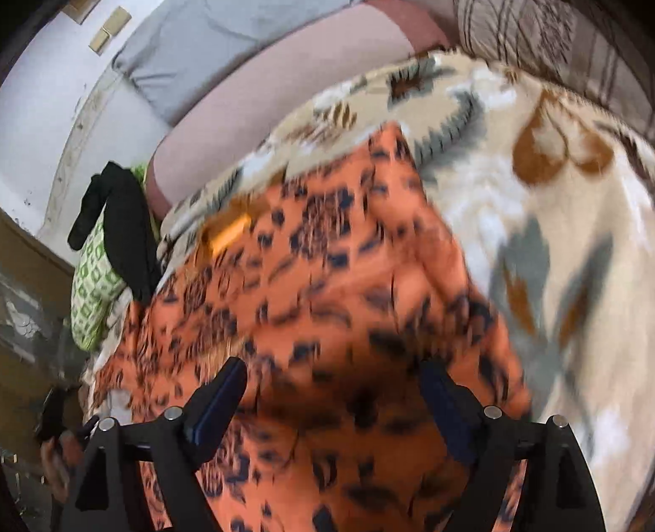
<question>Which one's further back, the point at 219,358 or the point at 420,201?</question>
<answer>the point at 219,358</answer>
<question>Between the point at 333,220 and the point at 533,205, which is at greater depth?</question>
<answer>the point at 333,220</answer>
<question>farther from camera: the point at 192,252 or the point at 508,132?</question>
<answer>the point at 192,252</answer>
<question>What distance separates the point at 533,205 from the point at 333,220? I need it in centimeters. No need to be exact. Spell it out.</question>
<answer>seventeen centimetres</answer>
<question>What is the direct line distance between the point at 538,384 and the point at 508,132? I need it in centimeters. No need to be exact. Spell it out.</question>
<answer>twenty-three centimetres</answer>
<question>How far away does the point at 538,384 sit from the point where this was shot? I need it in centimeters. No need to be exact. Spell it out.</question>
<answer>nine centimetres</answer>
